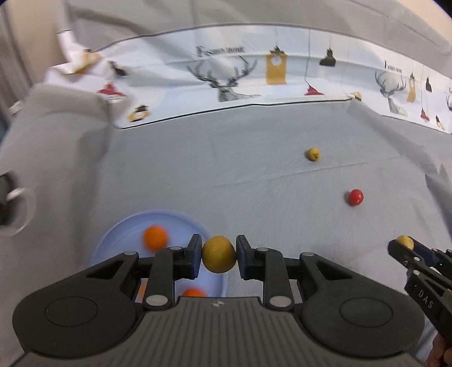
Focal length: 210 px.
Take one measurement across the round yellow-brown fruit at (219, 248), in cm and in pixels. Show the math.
True span: about 2.5 cm
Edges: (219, 235), (219, 273)
Apparent span = 273 - 235 = 38 px
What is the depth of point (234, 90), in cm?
53.1
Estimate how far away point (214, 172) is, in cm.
38.9
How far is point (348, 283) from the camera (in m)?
0.062
